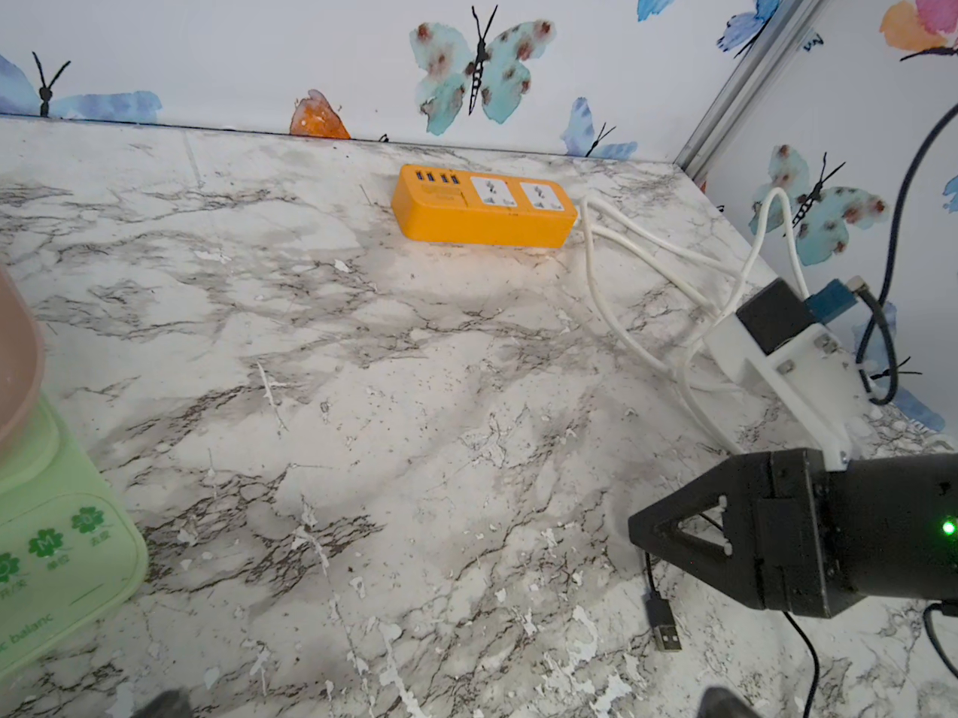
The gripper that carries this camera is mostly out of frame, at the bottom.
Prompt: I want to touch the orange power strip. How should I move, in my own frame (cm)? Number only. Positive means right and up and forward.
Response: (1.3, 5.1, 35.8)

